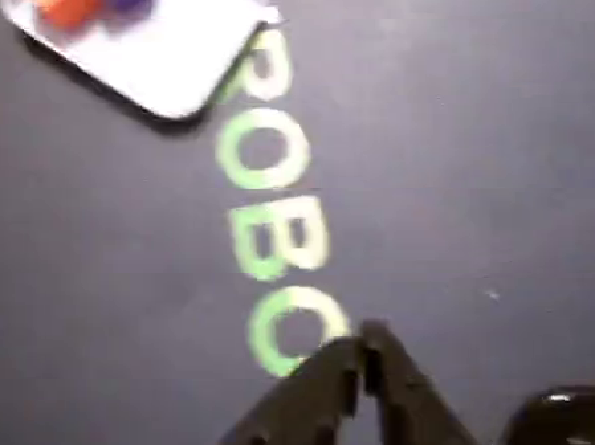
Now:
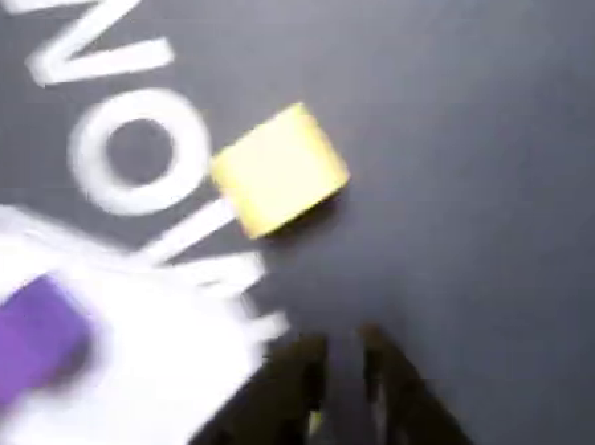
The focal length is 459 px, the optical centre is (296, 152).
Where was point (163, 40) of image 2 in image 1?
out of view
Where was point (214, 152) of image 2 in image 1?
out of view
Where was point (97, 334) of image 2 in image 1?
[152, 5]
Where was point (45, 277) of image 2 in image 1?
out of view
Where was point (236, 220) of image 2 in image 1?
out of view
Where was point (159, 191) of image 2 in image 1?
out of view
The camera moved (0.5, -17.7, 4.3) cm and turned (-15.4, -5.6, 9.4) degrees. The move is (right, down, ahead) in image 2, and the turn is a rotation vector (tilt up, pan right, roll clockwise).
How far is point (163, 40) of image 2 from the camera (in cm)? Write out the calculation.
Match in image 1: out of view, so can't triangulate
Depth ≈ 14.3 cm
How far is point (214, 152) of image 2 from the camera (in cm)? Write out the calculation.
Match in image 1: out of view, so can't triangulate
Depth ≈ 14.8 cm
